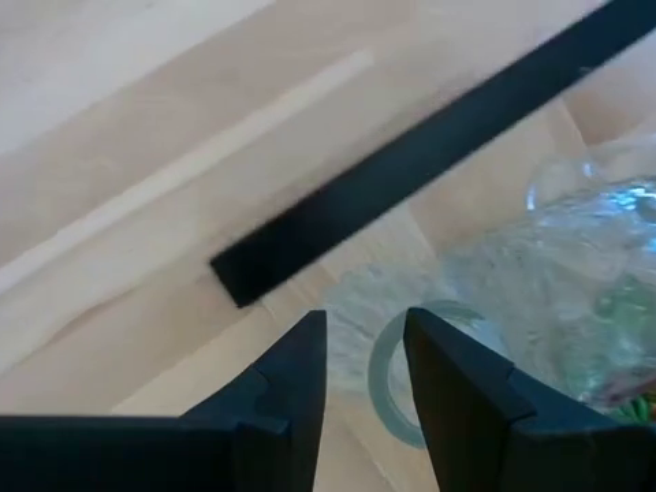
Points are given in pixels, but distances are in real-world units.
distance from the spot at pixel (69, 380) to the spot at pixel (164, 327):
57mm
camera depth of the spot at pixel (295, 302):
219mm
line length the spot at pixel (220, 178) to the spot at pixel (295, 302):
84mm
